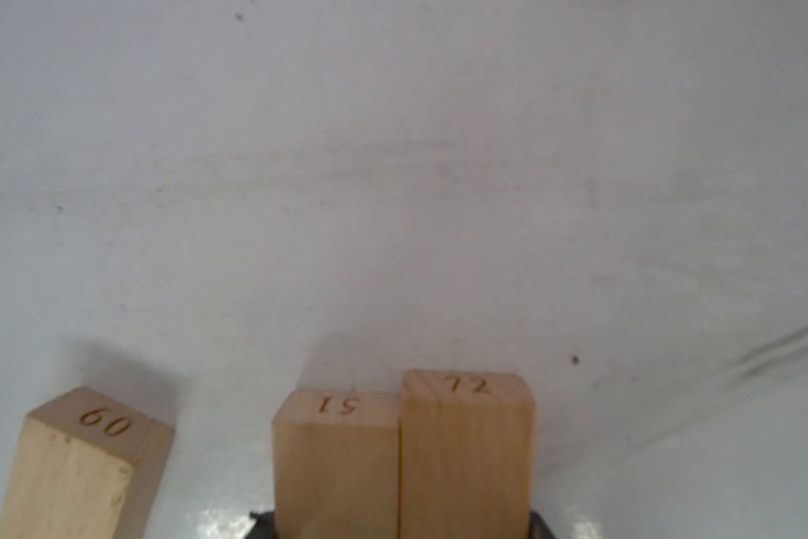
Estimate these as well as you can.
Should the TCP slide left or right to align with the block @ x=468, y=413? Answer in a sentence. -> In the photo, the block @ x=468, y=413 is found to the right of the gripper.
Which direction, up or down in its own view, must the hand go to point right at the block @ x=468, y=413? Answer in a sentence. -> To be aimed dead at the block @ x=468, y=413, I should move in my camera view up.
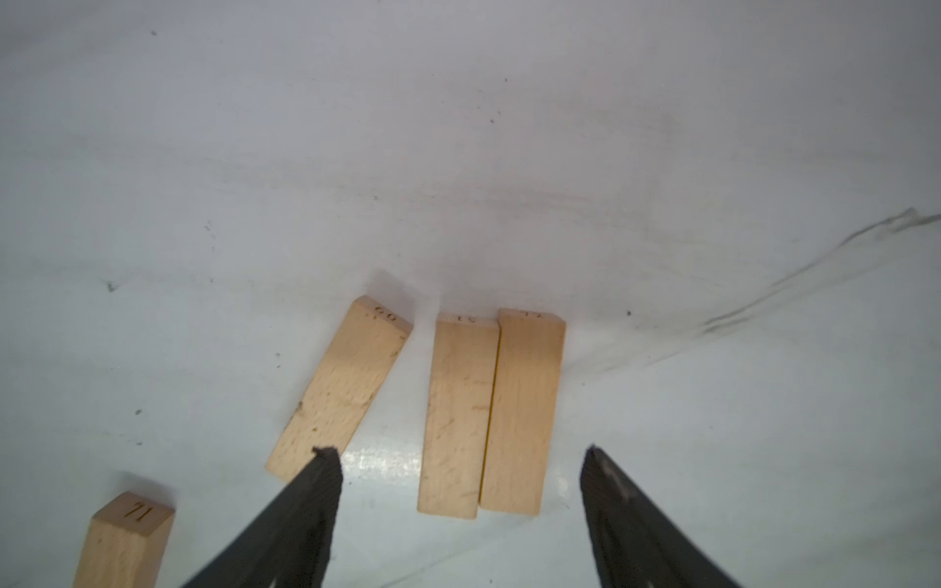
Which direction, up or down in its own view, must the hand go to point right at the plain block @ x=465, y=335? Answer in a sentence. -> To be aimed dead at the plain block @ x=465, y=335, I should move in my camera view up.
